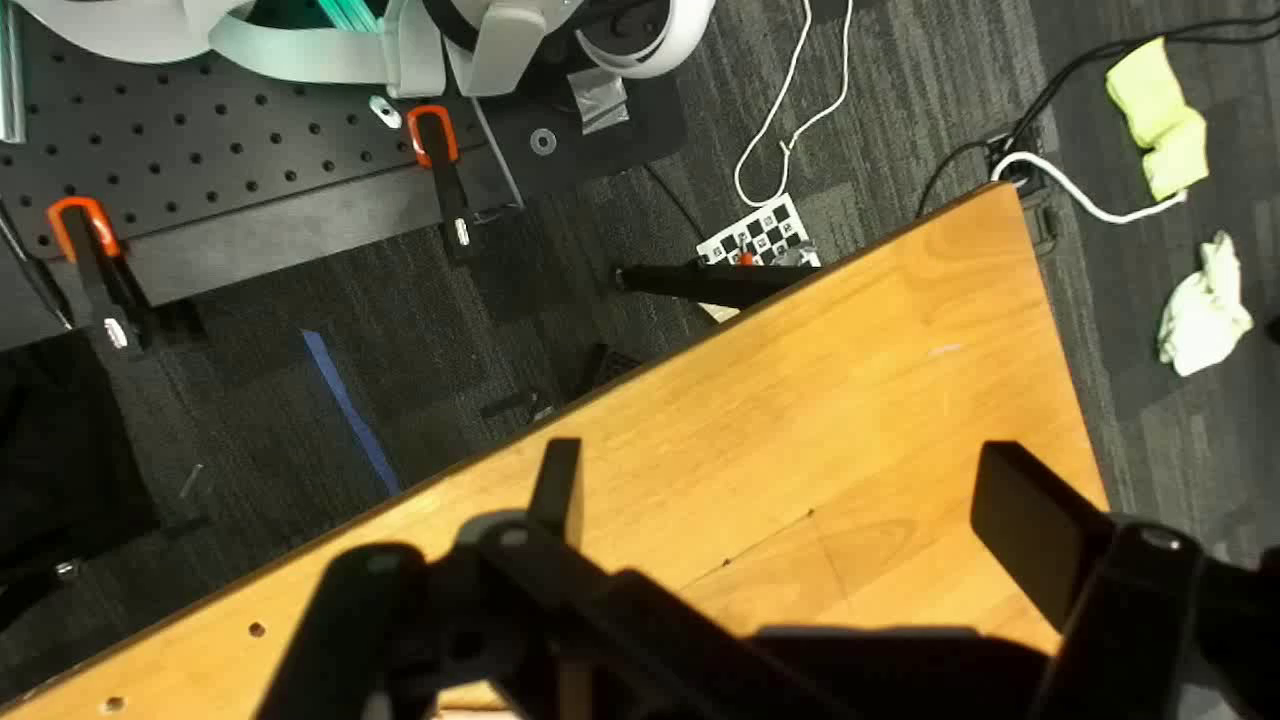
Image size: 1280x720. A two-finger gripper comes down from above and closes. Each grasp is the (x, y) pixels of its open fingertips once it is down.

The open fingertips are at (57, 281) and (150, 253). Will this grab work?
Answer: Yes

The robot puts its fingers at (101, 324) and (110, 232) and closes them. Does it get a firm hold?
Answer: No

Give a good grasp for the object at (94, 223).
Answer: [[76, 289], [140, 269]]

